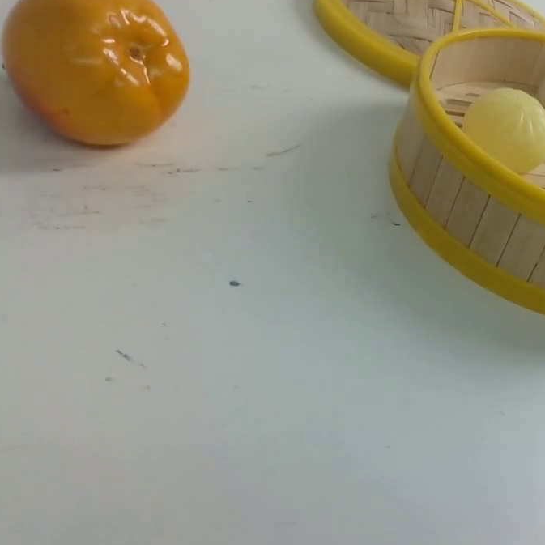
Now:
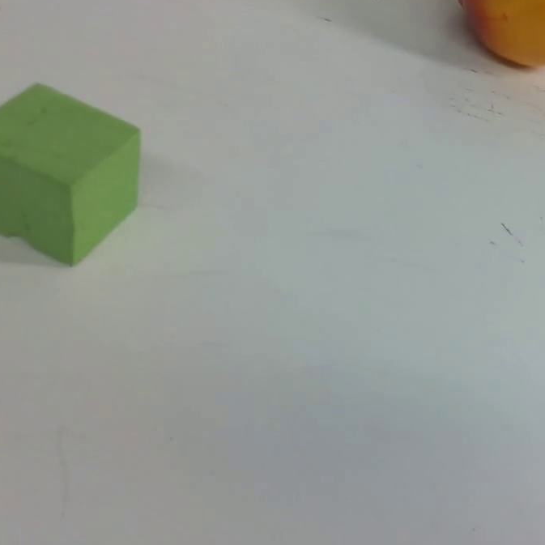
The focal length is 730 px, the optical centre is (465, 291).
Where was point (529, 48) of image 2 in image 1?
[112, 130]
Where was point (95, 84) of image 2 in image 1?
out of view
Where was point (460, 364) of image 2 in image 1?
out of view
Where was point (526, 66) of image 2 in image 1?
[121, 144]
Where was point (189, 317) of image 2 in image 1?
out of view
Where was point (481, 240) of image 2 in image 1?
[92, 384]
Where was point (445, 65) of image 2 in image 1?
[19, 173]
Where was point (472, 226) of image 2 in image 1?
[78, 370]
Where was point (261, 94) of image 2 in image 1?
out of view
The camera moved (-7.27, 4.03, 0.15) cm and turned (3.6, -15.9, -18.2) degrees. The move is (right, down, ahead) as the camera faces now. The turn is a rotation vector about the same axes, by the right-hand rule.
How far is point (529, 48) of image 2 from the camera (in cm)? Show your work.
In image 1: (112, 130)
Lens distortion: small
Without the rotation = (112, 130) rotated by (-3.6, 15.9, 18.2) degrees = (391, 125)
Parallax in x = 391 - 529 = -138 px
Pixels from centre = 391 - 465 = -74 px
Depth = (focal length * move right - pixels from centre * move ahead) / parallax = (730 * (-7.27) - (-74) * 0.15) / (-138) = (-5307.1 - (-11.1)) / (-138) = -5296 / (-138) = 38.4 cm
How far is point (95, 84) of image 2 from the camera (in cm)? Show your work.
In image 1: out of view, so can't triangulate
Depth by eye: about 27.7 cm
